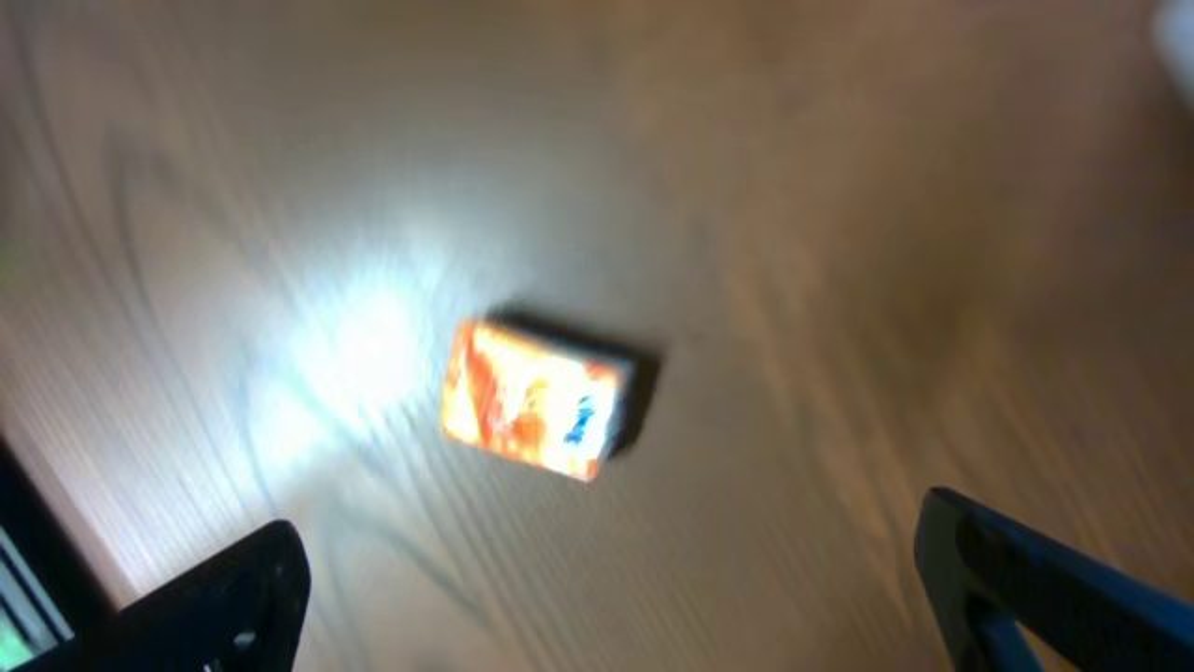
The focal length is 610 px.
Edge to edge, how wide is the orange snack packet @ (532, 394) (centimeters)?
Around 5.2cm.

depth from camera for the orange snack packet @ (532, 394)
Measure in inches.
Around 10.0in.

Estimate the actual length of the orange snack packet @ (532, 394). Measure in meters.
Around 0.075m.

